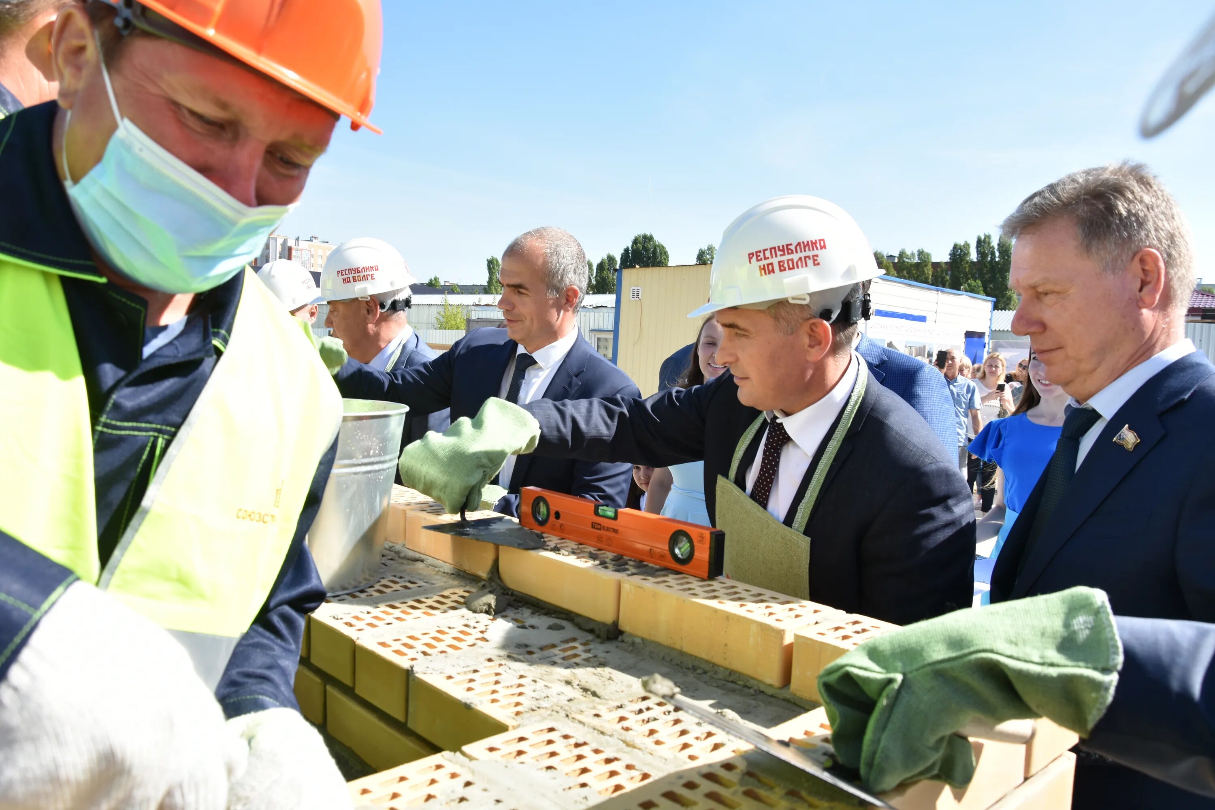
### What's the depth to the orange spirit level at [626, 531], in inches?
48.2 inches

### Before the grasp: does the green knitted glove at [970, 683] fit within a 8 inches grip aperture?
Yes

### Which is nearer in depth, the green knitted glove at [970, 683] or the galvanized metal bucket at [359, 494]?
The green knitted glove

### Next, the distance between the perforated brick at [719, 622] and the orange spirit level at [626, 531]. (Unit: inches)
8.7 inches

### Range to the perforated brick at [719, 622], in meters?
1.037 meters

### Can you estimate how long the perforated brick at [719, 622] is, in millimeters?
237 millimeters

